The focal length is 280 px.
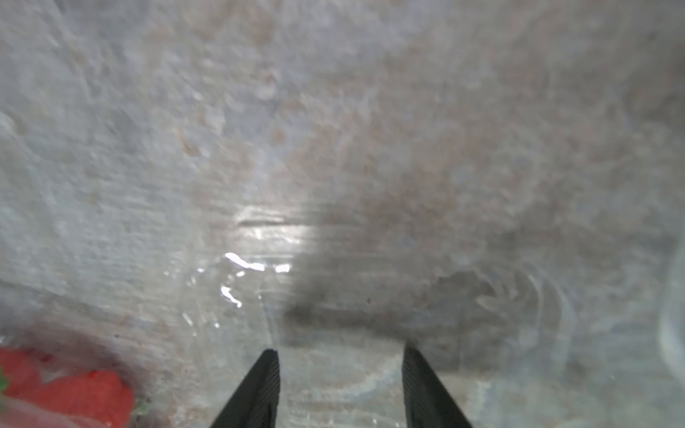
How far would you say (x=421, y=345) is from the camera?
0.096 m

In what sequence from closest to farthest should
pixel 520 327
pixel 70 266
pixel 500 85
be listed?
pixel 500 85, pixel 520 327, pixel 70 266

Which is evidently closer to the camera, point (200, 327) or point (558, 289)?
point (558, 289)

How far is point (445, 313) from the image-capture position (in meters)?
0.089

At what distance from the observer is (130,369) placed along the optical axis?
13.2cm

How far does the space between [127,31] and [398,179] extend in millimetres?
78

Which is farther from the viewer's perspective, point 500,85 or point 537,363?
point 537,363

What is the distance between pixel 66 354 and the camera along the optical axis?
0.449ft

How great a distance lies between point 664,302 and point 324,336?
3.86 inches

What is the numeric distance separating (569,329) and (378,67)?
0.088 metres

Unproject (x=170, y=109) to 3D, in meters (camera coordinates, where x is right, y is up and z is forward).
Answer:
(-0.047, 0.027, 0.077)

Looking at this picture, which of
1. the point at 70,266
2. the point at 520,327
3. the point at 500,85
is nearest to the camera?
the point at 500,85

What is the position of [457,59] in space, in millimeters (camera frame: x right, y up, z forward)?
(25, 32, 61)

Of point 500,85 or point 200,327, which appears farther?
point 200,327

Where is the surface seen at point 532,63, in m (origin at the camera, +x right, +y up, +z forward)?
(0.041, 0.030, 0.059)

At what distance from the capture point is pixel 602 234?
7.1 centimetres

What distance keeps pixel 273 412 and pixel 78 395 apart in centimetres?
9.0

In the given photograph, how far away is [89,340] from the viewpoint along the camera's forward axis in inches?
5.07

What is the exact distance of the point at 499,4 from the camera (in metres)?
0.056

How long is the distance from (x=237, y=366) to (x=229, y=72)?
0.103m

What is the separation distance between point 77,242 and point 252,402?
0.089 meters

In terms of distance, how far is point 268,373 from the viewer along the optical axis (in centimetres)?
8.4

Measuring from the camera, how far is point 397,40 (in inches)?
2.42
